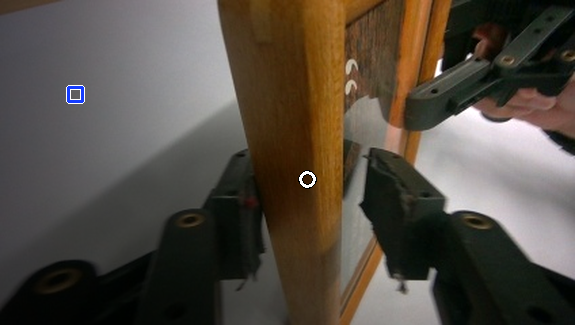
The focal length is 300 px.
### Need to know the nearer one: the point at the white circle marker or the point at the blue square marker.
Of the point at the white circle marker and the point at the blue square marker, the shallower in depth is the point at the white circle marker.

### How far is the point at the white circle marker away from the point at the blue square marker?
The direct distance between the point at the white circle marker and the point at the blue square marker works out to 217 millimetres.

